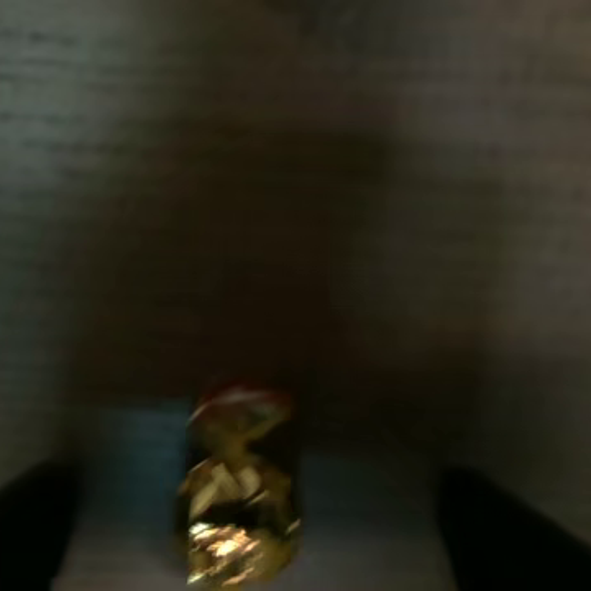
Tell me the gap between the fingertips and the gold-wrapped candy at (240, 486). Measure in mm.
14 millimeters
